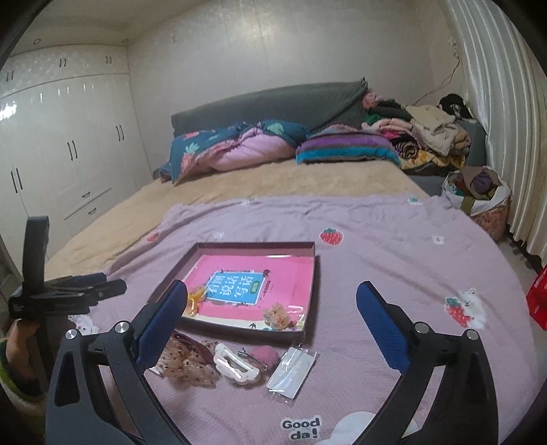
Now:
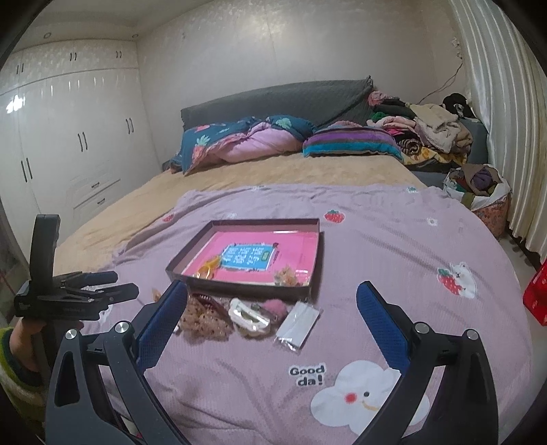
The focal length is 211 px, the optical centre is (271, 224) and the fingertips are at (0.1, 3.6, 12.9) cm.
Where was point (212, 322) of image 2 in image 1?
[197, 369]
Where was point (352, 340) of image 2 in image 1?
[351, 389]
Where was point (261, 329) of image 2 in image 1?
[250, 378]
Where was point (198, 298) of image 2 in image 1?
[180, 340]
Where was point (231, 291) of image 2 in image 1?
[217, 331]
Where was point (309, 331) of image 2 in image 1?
[303, 381]
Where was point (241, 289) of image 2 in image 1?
[228, 329]
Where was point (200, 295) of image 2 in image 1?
[182, 337]
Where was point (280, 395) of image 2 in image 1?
out of view
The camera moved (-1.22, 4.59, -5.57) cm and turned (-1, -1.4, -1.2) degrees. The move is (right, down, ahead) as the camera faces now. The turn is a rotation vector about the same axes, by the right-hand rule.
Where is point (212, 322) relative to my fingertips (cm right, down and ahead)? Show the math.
Same point in image 1: (197, 369)
Lens distortion: too large to triangulate
Depth by eye: about 29.1 cm
Right of the camera: about -9.1 cm
Down from the camera: about 15.0 cm
Offset = (right, down, depth) - fingertips = (-9.1, 15.0, 29.1) - (0.1, 3.6, 12.9) = (-9.2, 11.4, 16.2) cm
Would the fingertips close on that exact spot? no
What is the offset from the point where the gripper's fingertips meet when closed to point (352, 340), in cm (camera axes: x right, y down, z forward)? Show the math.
Same point in image 1: (351, 389)
Lens distortion: too large to triangulate
Depth by eye: about 24.7 cm
Right of the camera: about 11.4 cm
Down from the camera: about 16.2 cm
Offset = (right, down, depth) - fingertips = (11.4, 16.2, 24.7) - (0.1, 3.6, 12.9) = (11.3, 12.6, 11.8) cm
Would the fingertips close on that exact spot? no
